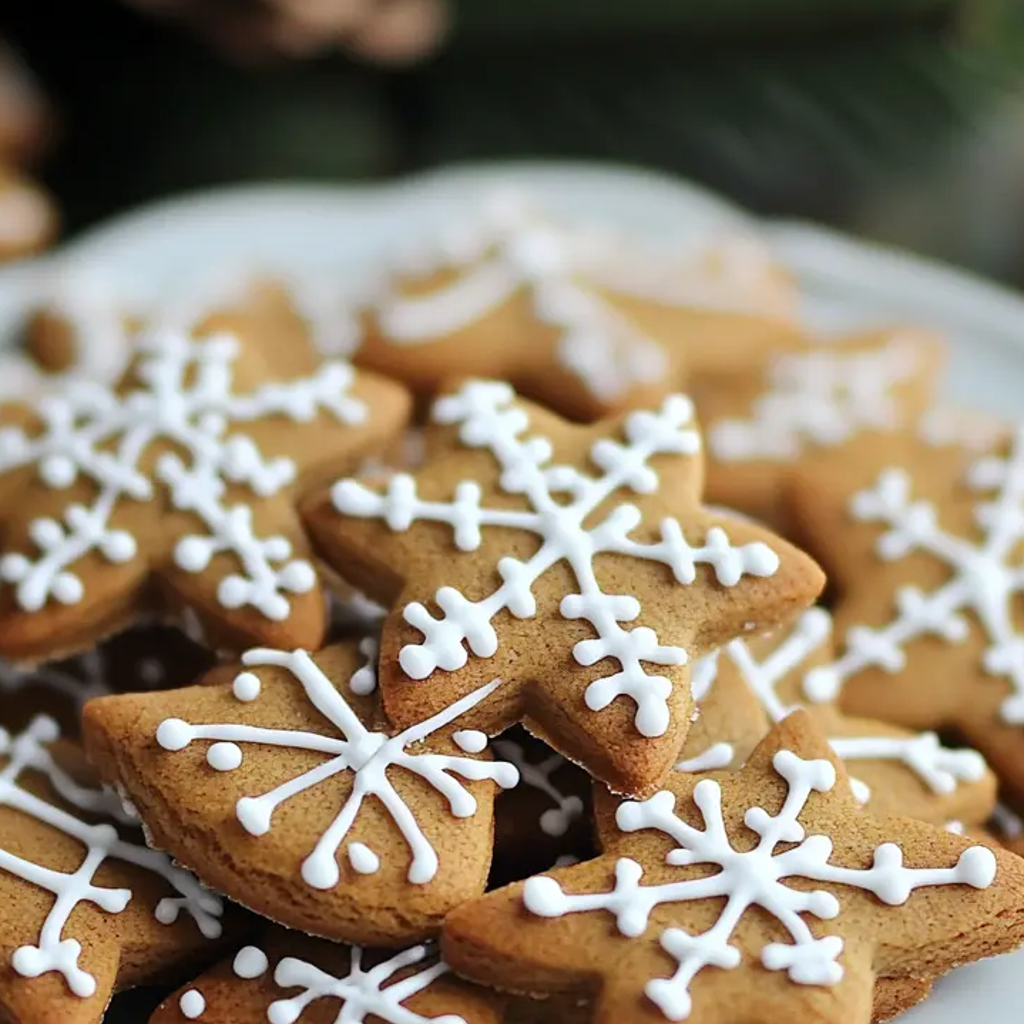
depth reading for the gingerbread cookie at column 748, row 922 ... 32.3cm
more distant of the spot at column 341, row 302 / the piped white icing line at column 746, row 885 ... the spot at column 341, row 302
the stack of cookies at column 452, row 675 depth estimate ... 33.4cm
